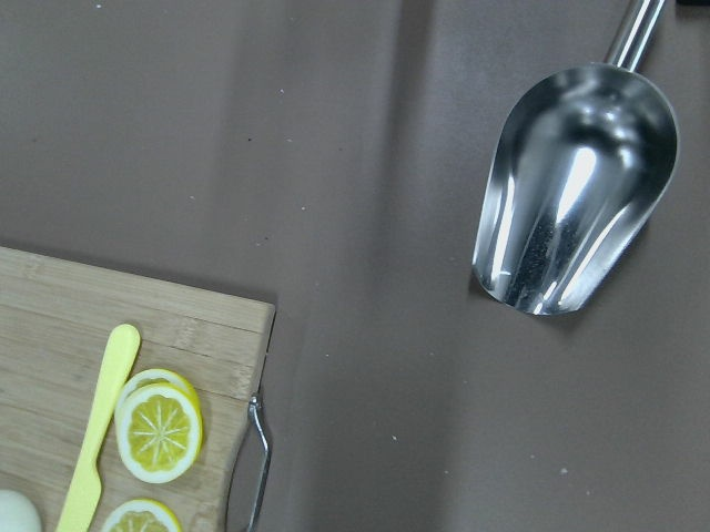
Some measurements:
Input: Of pixel column 464, row 146 and pixel column 551, row 251, is the latter farther from the camera?
Output: No.
Input: Checking: how far is pixel column 344, row 19 from my camera right now (centimeters)? Just the number.
Output: 38.3
Input: Next, the distance between pixel column 677, row 477 and pixel column 578, row 334. In centimeters, please. Just the number.
Output: 9.7
Input: Tell me: pixel column 85, row 258 or pixel column 677, row 477, which is nearer the camera?
Output: pixel column 677, row 477
